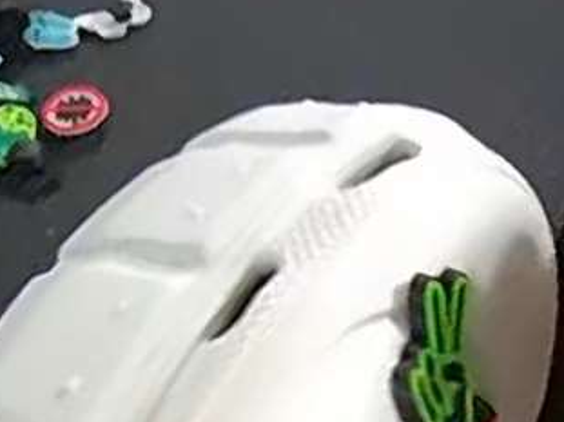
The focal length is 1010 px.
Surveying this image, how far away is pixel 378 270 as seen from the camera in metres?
0.159

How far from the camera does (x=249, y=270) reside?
0.171 metres

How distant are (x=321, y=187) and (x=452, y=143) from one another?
0.030 meters

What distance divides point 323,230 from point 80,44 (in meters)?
0.300

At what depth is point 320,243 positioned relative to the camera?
0.164 m

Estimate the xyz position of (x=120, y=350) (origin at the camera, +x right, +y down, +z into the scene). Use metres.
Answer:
(-0.026, 0.023, 0.167)

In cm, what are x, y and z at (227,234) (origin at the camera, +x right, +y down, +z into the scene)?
(-0.9, 0.4, 17.7)

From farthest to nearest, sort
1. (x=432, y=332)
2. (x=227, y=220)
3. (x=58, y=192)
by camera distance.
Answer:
1. (x=58, y=192)
2. (x=227, y=220)
3. (x=432, y=332)

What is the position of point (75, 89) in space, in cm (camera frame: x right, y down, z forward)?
(-8.0, -4.8, 40.5)

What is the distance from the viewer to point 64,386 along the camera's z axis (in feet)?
0.549

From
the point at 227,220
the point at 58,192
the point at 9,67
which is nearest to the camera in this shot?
the point at 227,220

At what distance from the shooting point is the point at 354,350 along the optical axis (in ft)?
0.494

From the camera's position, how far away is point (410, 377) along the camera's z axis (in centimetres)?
15.3

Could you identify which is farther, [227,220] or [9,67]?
[9,67]

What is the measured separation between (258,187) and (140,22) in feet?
0.930

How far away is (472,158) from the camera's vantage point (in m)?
0.191

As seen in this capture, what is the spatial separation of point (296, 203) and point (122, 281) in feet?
0.107

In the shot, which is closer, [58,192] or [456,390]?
[456,390]

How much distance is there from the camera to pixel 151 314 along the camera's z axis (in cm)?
17.0

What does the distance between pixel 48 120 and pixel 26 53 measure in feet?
0.171

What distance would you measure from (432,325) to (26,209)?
0.791ft

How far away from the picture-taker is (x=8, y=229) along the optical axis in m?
0.362
